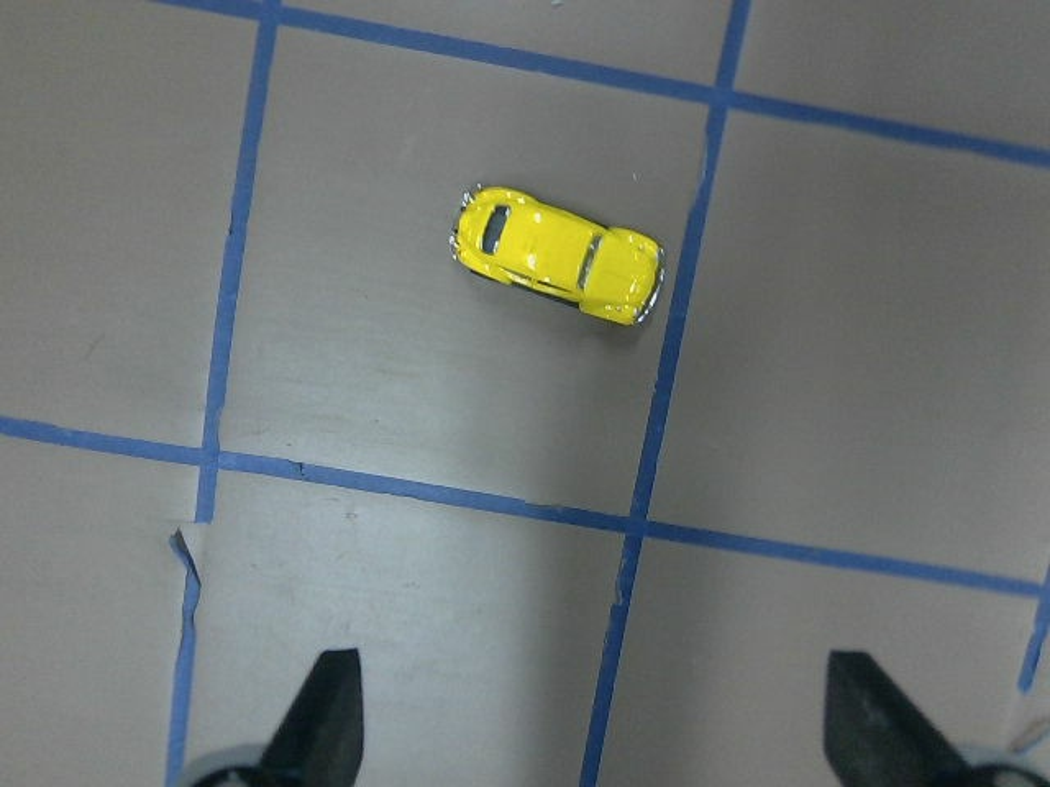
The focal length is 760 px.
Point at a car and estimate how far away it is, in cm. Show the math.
Location: (519, 241)
Edges: (458, 219), (658, 288)
Size in pixels = √((658 - 458)² + (288 - 219)²) = 212 px
Real size ≈ 12.5 cm
Depth = focal length × real size / size in pixels = 760 × 12.5 / 212 = 44.8 cm
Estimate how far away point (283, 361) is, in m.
0.48
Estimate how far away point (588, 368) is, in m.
0.48
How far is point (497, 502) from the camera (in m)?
0.49
